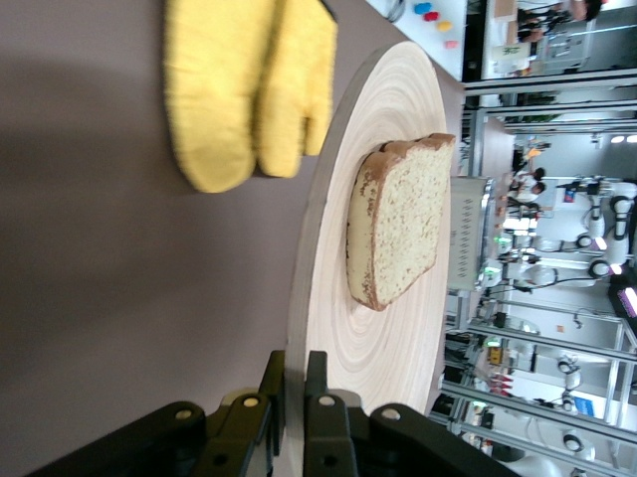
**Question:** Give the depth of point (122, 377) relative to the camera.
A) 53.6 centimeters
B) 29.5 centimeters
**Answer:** B

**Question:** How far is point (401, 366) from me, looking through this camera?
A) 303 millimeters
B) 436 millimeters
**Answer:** A

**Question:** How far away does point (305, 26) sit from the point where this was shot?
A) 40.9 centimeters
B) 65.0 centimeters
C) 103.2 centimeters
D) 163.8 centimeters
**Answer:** A

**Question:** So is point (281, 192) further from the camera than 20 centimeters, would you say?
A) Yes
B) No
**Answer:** A

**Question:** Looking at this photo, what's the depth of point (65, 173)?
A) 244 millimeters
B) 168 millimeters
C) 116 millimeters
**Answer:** A

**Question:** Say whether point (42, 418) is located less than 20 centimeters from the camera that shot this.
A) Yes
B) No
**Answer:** B

